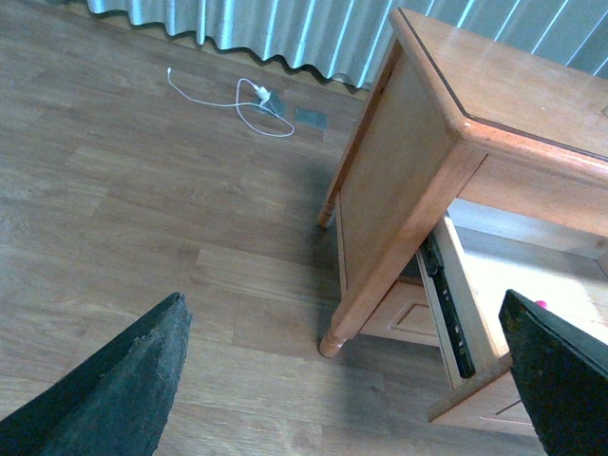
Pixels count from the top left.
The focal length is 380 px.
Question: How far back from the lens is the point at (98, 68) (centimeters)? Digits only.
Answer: 119.9

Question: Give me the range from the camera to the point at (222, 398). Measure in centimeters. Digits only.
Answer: 60.5

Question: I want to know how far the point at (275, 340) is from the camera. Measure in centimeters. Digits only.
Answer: 70.7

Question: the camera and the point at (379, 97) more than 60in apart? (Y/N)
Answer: N

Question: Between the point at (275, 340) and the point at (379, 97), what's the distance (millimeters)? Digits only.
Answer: 484

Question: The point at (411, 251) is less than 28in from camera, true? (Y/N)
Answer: Y

